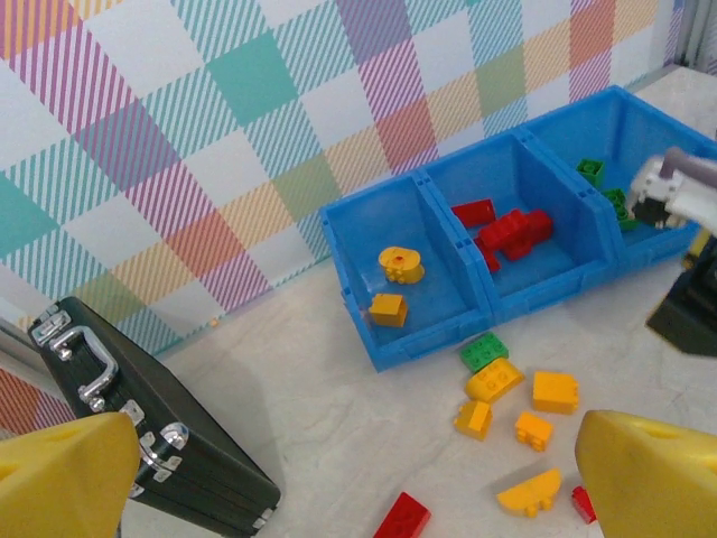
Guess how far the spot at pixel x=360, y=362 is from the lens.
~58.8cm
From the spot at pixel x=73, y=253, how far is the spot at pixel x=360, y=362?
~41.2cm
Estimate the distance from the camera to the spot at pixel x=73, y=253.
~58.6cm
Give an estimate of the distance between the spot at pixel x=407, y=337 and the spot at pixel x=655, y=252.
~30.6cm
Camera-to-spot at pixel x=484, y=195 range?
~67.7cm
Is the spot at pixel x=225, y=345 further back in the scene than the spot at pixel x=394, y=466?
Yes
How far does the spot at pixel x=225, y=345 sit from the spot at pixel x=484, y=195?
~46.3cm
